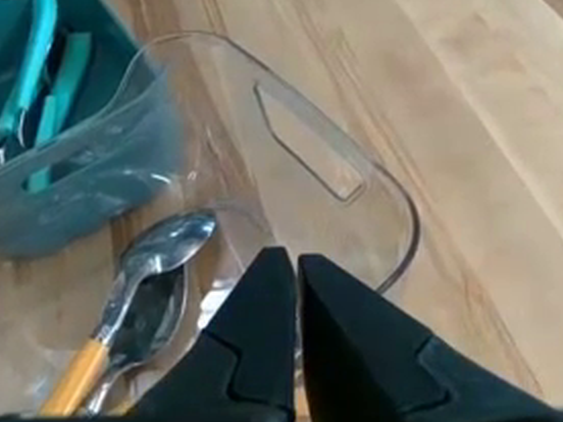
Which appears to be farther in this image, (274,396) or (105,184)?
(105,184)

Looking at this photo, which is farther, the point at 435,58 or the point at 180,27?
the point at 180,27

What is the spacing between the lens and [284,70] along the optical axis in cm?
44.0

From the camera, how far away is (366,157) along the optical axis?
378mm

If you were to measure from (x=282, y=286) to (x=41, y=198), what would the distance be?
26.6 centimetres

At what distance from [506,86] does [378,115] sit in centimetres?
7.9

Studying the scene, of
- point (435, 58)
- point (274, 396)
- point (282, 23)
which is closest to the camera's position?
point (274, 396)

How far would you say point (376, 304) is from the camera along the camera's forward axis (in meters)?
0.085

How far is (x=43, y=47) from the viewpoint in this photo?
42.6 centimetres

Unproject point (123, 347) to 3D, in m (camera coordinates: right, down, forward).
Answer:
(-0.074, 0.063, 0.308)

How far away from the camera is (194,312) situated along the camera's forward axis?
326 mm

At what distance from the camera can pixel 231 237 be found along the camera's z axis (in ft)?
1.173

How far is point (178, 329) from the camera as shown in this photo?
318 mm

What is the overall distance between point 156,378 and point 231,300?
23.8 cm

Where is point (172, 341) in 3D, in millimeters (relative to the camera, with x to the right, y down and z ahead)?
(-52, 61, 315)

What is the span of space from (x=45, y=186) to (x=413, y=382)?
0.289 meters

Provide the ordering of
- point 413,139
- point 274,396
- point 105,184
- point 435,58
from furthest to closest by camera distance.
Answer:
1. point 435,58
2. point 413,139
3. point 105,184
4. point 274,396

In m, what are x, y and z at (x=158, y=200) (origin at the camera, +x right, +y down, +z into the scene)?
(-0.072, -0.006, 0.381)

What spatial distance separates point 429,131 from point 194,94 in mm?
155

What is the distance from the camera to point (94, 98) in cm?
43.6

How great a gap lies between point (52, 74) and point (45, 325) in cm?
18.2

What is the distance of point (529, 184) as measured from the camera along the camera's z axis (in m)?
0.354

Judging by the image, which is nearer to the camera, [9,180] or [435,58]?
[9,180]
